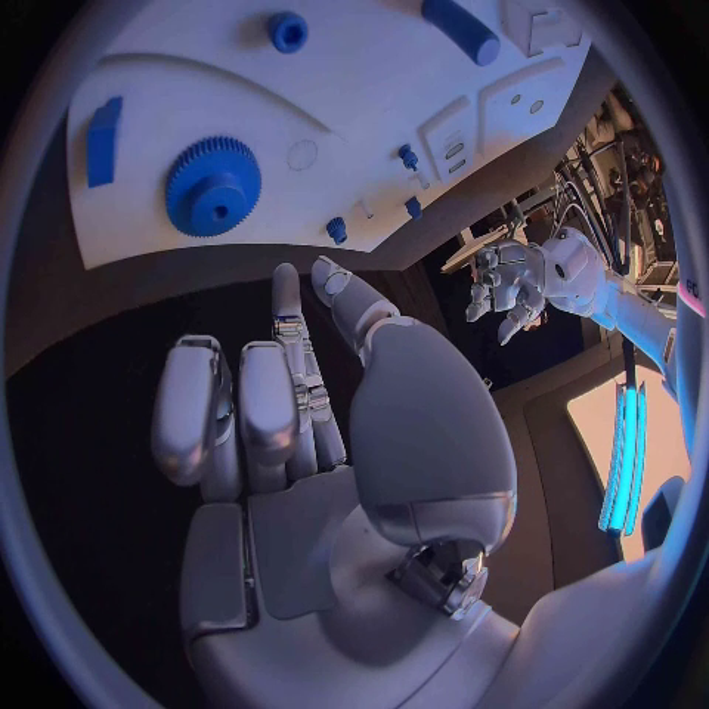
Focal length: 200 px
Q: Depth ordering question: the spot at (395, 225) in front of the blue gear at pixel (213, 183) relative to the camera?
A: no
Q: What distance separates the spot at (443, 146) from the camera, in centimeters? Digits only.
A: 14.6
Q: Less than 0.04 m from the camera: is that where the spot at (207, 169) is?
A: no
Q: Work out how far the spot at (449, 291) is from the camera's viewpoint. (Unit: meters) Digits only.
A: 2.567
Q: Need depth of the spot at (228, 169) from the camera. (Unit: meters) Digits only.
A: 0.079
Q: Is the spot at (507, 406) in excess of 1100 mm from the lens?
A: yes
